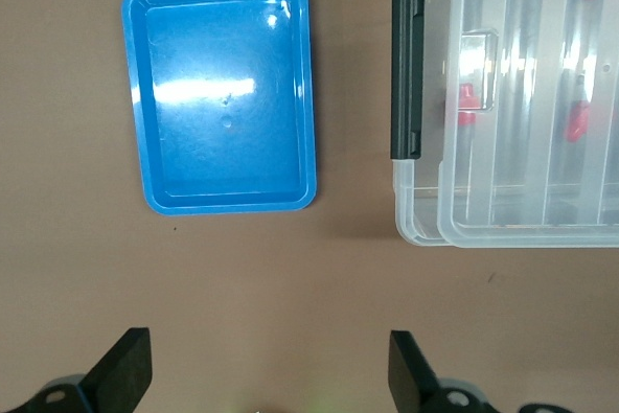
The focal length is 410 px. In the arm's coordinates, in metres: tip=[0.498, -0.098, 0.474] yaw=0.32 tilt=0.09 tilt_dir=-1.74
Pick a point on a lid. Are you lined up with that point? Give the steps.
Lid: at (539, 65)
Going straight down, the gripper lands at: (300, 192)
Error right in the image ≈ 0.269 m
Error up in the image ≈ 0.157 m
Image right, in the arm's axes = (cos(yaw), sin(yaw)) = (cos(0.32), sin(0.32)) = (0.949, 0.315)
Image up, in the arm's axes = (-sin(yaw), cos(yaw)) = (-0.315, 0.949)
Move = error right × image right + error up × image up = 0.269 × (0.949, 0.315) + 0.157 × (-0.315, 0.949) = (0.206, 0.234) m
New position = tip + move = (0.498, -0.098) + (0.206, 0.234) = (0.704, 0.136) m
Distance to move = √(0.206² + 0.234²) = 0.312 m
Lined up (within 0.02 m)? 0.312 ≥ 0.02, so no
